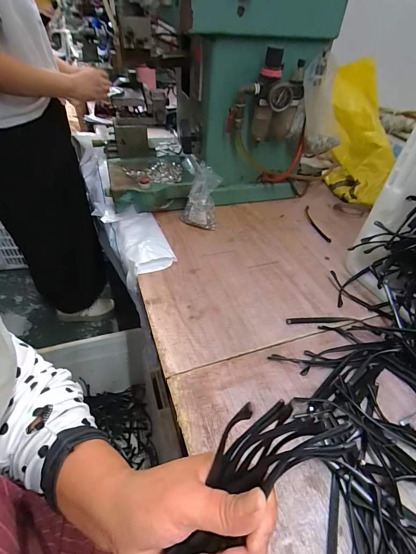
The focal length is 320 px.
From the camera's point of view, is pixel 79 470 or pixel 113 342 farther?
pixel 113 342

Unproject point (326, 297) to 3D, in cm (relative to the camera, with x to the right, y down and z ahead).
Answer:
(19.6, 3.3, 52.3)

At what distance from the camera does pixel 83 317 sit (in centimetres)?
134.3

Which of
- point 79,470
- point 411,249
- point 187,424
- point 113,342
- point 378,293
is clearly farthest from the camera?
point 113,342

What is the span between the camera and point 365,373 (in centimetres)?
41.2

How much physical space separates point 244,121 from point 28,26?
0.52m

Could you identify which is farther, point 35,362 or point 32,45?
point 32,45

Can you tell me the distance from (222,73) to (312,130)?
0.643ft

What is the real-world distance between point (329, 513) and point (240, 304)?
276mm

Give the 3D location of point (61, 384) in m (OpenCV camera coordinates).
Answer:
(-0.141, 0.105, 0.306)

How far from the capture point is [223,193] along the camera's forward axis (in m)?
0.72

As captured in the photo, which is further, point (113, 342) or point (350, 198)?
point (113, 342)

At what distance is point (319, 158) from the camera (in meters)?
0.93

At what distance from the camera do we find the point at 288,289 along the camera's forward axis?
0.53 m

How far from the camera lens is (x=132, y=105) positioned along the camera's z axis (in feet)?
2.29

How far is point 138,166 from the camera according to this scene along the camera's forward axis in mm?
687

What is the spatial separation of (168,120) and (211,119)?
21.78 inches

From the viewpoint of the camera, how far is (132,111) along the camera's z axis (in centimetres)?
71.3

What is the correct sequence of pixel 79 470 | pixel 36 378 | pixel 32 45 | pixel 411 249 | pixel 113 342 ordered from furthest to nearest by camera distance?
pixel 113 342 > pixel 32 45 > pixel 411 249 > pixel 36 378 > pixel 79 470

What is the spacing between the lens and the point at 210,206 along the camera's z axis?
633mm

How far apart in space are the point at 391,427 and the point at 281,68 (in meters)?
0.58

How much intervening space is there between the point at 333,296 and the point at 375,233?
116 mm

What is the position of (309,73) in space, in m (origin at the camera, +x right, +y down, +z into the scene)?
(0.176, -0.354, 0.549)
